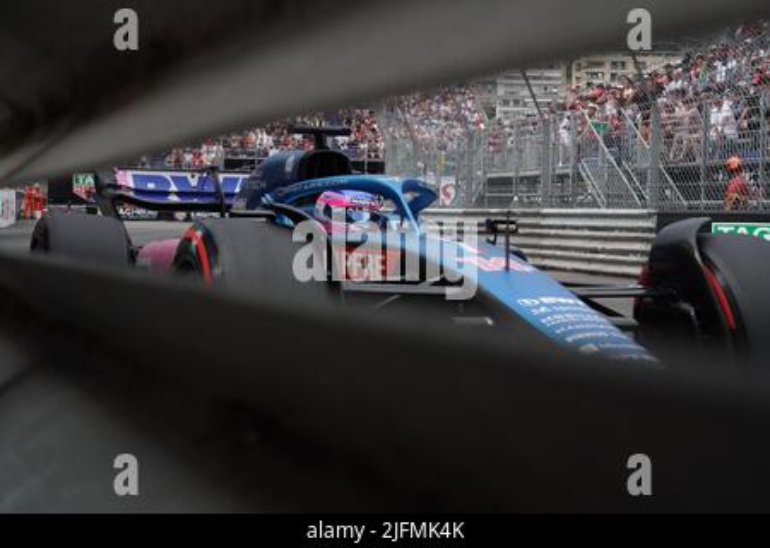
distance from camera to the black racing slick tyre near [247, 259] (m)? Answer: About 4.91 meters.
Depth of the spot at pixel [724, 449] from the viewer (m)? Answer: About 2.77 meters.
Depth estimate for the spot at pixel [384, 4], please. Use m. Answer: About 2.97 meters.
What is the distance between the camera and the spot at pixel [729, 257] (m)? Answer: About 5.16 meters.
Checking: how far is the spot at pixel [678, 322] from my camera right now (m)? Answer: About 5.46 meters.
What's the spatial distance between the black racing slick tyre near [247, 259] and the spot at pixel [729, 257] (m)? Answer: About 1.90 meters.
